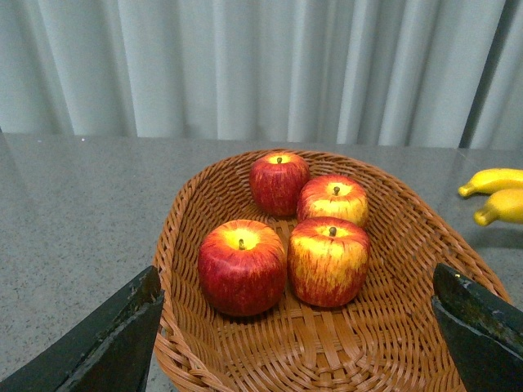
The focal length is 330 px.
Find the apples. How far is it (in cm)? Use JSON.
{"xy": [328, 260], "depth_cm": 24.0}
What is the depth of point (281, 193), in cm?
34.7
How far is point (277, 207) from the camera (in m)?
0.358
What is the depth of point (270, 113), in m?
0.670
